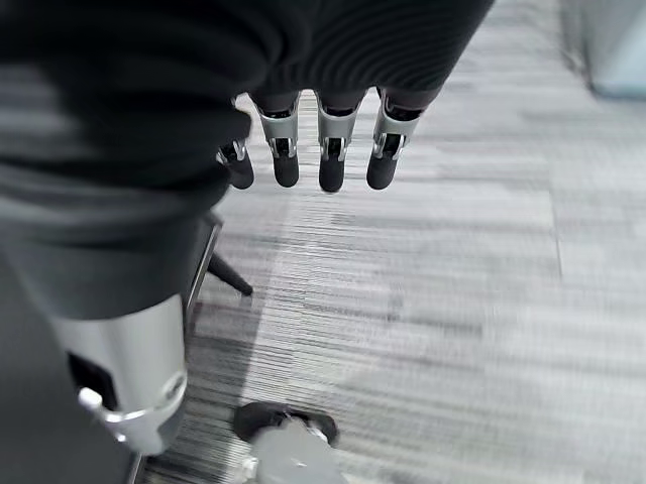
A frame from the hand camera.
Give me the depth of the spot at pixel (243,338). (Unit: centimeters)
I'd say 64.5 centimeters.
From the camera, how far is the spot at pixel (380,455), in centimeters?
52.2 centimeters, roughly.
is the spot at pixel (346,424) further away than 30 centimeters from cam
Yes
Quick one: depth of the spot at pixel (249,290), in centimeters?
It's about 66.4 centimeters away.
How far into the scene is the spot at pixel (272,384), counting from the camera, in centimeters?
Estimated at 60.0 centimeters.
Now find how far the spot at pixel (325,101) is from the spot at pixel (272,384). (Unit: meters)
Roughly 0.565 meters.
